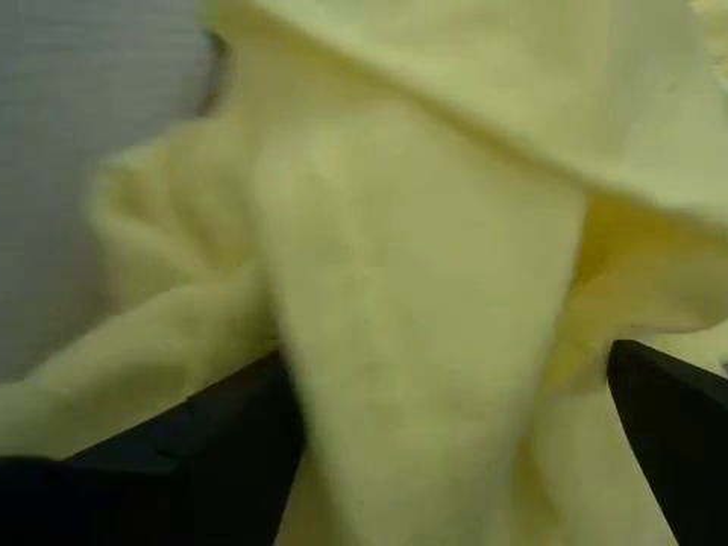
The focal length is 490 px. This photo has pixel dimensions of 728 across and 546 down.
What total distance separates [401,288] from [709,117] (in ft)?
0.250

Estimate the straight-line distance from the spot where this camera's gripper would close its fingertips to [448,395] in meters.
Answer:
0.026

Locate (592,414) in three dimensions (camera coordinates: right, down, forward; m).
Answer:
(0.052, 0.032, 0.107)

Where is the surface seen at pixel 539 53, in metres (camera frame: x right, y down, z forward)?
(0.034, -0.043, 0.093)

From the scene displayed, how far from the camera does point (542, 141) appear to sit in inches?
3.52

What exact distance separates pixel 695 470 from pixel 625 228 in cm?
4.8

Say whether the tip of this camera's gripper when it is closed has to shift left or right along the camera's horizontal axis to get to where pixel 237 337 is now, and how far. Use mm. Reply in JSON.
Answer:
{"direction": "left", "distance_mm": 47}

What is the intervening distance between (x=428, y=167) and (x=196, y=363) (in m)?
0.059

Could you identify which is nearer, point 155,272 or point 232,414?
point 232,414

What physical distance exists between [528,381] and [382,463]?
1.13 inches

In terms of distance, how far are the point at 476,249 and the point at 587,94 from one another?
0.038 meters

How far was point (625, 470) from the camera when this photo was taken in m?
0.105

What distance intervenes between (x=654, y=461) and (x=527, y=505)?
1.30 inches

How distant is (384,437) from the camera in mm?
82

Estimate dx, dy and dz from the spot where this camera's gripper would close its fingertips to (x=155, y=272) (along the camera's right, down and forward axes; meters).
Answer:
(-0.069, -0.019, 0.009)

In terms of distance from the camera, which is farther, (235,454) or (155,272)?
(155,272)

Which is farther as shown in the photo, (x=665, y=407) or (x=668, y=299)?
(x=668, y=299)

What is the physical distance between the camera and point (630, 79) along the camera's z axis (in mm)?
92

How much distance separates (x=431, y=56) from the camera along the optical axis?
0.093 meters

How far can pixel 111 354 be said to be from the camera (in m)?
0.102

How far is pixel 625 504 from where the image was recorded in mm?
104

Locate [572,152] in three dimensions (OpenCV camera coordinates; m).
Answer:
(0.040, -0.023, 0.090)

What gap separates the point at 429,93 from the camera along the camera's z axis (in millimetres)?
90

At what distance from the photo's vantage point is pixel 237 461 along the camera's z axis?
0.072 metres
